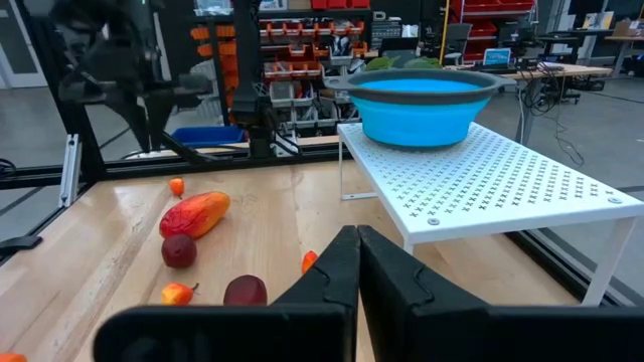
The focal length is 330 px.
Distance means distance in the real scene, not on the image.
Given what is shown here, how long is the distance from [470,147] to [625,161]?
3.370 m

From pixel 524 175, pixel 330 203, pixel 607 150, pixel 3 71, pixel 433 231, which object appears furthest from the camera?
pixel 3 71

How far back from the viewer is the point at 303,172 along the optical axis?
717 mm

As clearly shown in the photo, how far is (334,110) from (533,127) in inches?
104.98

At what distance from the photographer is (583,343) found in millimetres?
35

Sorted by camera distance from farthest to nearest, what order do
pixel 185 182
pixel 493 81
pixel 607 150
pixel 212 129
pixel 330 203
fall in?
pixel 607 150, pixel 212 129, pixel 185 182, pixel 330 203, pixel 493 81

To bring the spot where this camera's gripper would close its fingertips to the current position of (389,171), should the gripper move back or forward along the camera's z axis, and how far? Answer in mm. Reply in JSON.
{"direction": "forward", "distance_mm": 259}

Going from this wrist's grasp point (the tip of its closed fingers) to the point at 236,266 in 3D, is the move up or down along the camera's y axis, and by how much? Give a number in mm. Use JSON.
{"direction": "down", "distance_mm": 94}

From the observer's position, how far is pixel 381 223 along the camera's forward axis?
0.522 m

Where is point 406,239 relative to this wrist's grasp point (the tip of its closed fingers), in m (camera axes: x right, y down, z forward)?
(0.058, 0.029, 0.163)

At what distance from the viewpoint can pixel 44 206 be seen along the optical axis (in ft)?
2.028

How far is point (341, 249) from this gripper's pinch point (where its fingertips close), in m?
0.026

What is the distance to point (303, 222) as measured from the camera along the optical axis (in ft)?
1.752

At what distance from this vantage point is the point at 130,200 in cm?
62.6

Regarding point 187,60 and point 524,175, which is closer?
point 524,175

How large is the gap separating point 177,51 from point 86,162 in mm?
3380

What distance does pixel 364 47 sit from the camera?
224.4 centimetres

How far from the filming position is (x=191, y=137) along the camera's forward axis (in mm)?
2495

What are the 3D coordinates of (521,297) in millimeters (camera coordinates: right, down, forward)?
(228, 131, 371)

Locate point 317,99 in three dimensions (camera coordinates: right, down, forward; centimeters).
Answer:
(-4.2, -61.1, 236.2)

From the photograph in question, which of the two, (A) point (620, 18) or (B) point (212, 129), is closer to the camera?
(B) point (212, 129)

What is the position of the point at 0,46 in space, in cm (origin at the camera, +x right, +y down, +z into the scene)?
(-445.5, -188.7, 447.4)

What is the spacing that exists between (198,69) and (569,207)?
111.59 inches

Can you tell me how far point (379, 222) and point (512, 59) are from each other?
9.100 ft

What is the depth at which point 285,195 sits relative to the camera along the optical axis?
0.621 m

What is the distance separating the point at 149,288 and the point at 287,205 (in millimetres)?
253

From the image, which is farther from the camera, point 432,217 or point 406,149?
point 406,149
